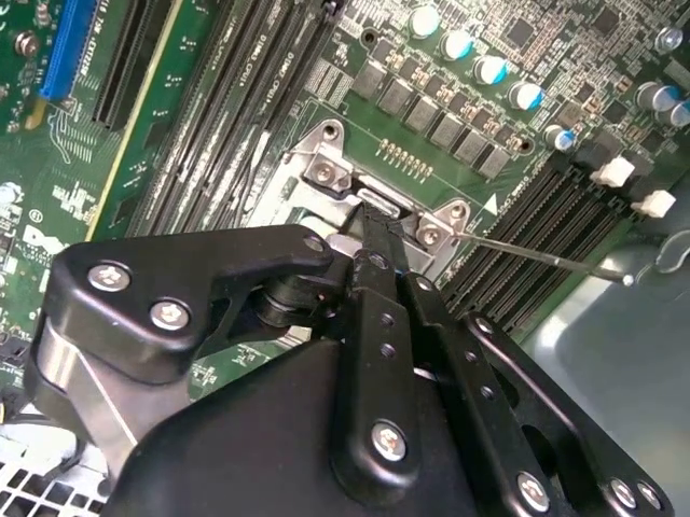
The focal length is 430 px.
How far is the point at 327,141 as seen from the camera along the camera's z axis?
0.152 m

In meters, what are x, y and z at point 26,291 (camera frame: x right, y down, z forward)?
(-0.137, 0.016, 0.183)

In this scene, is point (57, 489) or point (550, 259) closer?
point (550, 259)

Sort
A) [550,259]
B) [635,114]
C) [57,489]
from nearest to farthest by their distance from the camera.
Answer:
[550,259] → [635,114] → [57,489]

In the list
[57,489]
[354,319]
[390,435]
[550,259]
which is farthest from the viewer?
[57,489]

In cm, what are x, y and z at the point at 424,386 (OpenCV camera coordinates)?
(1.7, 2.8, 9.2)

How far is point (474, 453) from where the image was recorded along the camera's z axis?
7.4 centimetres

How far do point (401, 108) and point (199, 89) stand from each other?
0.225 ft

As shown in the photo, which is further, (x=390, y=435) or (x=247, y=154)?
(x=247, y=154)

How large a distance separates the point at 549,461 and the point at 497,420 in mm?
30

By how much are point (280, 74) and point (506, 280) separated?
4.62 inches

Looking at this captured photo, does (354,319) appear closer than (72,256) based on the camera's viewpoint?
No

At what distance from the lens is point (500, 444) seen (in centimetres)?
7.4

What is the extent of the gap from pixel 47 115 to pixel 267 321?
115 millimetres

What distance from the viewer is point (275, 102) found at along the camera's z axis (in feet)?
0.479

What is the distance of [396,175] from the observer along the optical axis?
0.158 metres

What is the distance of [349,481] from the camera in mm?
61

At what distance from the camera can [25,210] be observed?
166 millimetres

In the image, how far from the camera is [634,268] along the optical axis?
0.163 meters

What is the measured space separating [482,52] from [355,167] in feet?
0.184

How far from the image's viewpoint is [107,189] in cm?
12.7

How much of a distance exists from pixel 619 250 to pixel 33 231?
0.771 ft

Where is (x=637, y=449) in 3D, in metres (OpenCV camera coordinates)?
(0.090, 0.059, 0.129)
